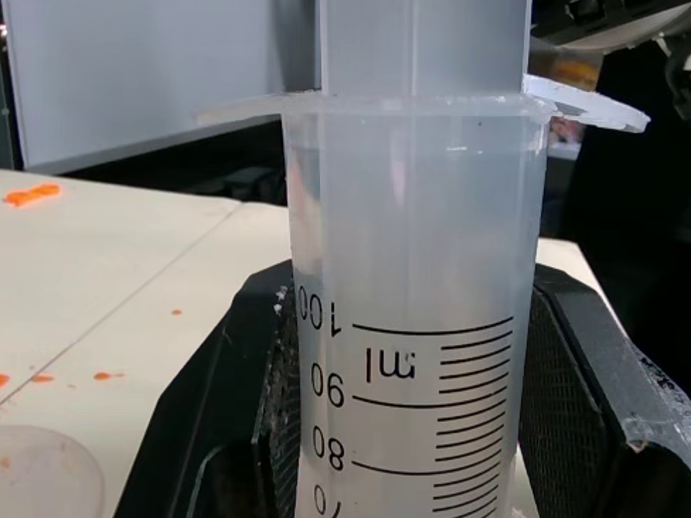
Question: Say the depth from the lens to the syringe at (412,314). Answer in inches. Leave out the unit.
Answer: 2.8

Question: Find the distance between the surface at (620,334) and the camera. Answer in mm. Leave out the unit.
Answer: 73

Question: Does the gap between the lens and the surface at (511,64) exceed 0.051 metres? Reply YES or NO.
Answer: YES

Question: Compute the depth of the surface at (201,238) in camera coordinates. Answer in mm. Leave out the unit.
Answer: 577

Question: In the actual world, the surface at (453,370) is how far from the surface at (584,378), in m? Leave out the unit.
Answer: 0.016

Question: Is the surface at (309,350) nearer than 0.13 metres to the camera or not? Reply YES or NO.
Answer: YES

